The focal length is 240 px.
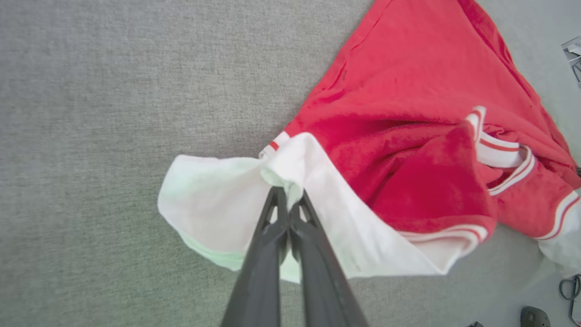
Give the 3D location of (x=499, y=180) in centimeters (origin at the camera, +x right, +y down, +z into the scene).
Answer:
(18.1, 1.5, 20.5)

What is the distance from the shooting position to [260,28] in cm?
15.9

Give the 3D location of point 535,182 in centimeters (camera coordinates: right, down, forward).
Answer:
(23.0, 1.8, 21.9)

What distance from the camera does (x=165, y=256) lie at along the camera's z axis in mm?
126

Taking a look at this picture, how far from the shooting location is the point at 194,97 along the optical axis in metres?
0.139

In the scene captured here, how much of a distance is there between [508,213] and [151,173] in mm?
279

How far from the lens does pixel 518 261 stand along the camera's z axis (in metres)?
0.214

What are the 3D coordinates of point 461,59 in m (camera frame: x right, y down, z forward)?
(0.161, -0.098, 0.219)

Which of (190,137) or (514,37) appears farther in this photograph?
(514,37)

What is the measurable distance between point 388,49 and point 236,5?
12.0 centimetres

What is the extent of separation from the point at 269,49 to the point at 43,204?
0.150m

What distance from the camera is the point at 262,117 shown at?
0.149 meters

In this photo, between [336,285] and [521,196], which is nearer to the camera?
[336,285]

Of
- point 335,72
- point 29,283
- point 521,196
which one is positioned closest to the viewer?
point 29,283

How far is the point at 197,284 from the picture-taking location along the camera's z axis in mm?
131

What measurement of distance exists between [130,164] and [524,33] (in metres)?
0.416

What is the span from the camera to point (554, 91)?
261 mm

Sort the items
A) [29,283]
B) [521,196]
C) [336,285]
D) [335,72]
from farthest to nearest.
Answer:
[521,196]
[335,72]
[29,283]
[336,285]

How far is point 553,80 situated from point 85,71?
1.463 feet

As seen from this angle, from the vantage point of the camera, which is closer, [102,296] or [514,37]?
[102,296]

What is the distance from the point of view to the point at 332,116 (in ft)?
0.488

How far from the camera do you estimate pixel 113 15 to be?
135 mm

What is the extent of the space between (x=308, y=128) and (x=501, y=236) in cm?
20.5
